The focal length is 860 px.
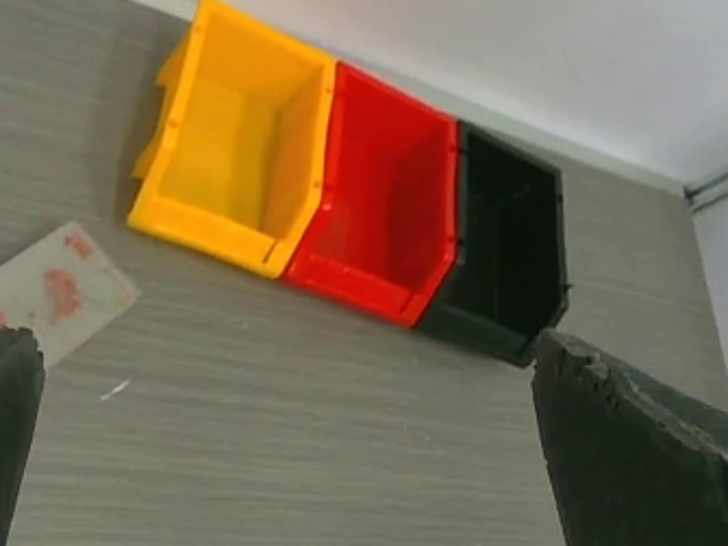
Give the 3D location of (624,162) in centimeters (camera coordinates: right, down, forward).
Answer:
(30.1, -12.9, 100.8)

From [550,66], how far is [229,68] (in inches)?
13.60

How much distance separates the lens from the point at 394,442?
2.189 feet

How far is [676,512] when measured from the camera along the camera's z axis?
0.100 m

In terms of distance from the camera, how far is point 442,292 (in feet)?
2.228

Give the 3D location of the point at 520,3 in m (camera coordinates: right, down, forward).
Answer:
(0.140, -0.243, 0.772)

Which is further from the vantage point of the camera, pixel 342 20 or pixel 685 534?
pixel 342 20

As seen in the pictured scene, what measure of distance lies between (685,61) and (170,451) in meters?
0.627

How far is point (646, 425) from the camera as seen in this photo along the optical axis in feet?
0.351

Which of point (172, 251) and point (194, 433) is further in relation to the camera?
point (172, 251)

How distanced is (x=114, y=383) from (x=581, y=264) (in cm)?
51.0

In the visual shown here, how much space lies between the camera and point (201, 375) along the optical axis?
0.595 metres

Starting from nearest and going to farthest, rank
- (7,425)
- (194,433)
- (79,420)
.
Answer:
1. (7,425)
2. (79,420)
3. (194,433)

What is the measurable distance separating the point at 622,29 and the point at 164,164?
47.5 centimetres

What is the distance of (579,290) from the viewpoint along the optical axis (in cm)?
86.4

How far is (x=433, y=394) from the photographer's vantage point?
2.322ft

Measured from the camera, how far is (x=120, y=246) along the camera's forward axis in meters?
0.597

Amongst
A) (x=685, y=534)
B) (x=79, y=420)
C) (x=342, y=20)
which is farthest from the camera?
(x=342, y=20)

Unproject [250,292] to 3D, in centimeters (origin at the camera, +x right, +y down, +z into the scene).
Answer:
(-8.6, 1.5, 64.4)

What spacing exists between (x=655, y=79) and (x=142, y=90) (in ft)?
1.718

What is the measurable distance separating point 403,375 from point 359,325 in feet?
0.177

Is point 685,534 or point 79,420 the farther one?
point 79,420

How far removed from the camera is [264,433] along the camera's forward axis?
0.606 m
